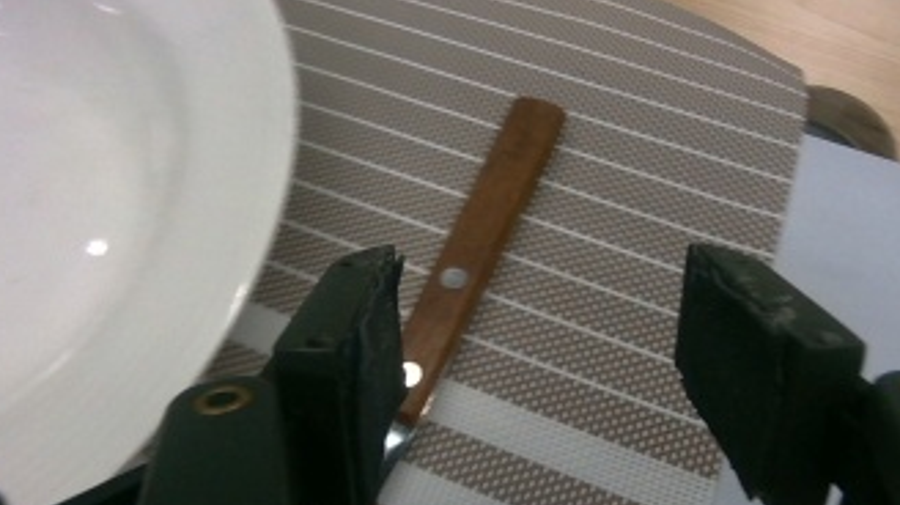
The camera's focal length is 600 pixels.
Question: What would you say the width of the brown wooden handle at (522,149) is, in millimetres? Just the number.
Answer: 14

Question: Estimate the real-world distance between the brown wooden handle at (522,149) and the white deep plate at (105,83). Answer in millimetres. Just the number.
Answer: 122

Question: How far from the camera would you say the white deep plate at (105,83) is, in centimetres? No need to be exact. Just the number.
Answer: 17

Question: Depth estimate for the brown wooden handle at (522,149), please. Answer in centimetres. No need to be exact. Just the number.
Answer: 17

